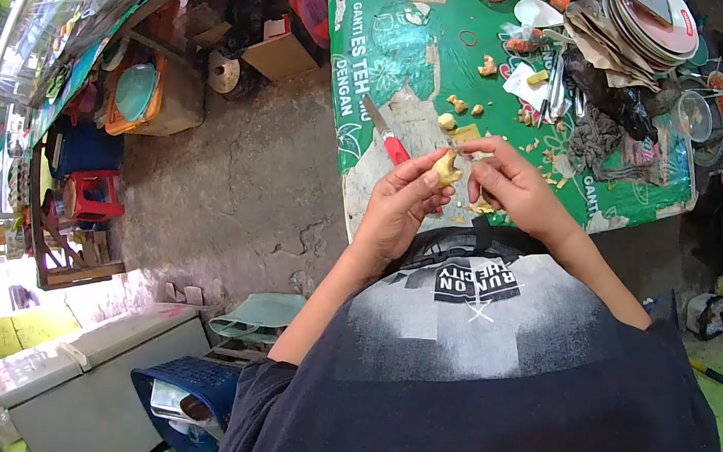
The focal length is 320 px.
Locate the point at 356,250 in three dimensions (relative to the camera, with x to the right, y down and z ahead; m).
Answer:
(-0.007, 0.029, 0.370)

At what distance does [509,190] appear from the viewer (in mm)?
306

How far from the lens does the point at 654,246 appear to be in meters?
0.995

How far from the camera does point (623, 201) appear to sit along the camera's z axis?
16.52 inches

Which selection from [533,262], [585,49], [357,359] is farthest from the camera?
[585,49]

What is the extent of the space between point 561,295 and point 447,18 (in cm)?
51.6

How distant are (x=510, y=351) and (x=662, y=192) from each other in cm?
51.0

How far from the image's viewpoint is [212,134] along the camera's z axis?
5.107ft

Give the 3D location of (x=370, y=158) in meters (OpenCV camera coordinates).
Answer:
(0.015, -0.116, 0.533)

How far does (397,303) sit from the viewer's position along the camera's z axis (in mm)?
256

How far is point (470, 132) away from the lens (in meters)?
0.491

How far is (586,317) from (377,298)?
0.562 feet

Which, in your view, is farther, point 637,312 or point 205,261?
point 205,261

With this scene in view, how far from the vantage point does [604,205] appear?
1.419ft

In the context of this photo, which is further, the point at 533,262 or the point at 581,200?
the point at 581,200

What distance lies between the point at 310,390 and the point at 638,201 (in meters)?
0.596

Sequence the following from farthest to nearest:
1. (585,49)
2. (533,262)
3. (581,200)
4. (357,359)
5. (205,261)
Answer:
1. (205,261)
2. (581,200)
3. (585,49)
4. (533,262)
5. (357,359)

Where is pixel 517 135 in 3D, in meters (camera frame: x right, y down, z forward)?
(0.261, -0.150, 0.469)

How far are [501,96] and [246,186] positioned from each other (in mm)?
1355

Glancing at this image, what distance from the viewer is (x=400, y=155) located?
1.640 ft

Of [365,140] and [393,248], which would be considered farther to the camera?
[365,140]

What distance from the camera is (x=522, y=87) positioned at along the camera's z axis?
45.7 centimetres

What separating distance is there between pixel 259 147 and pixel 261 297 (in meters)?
0.756
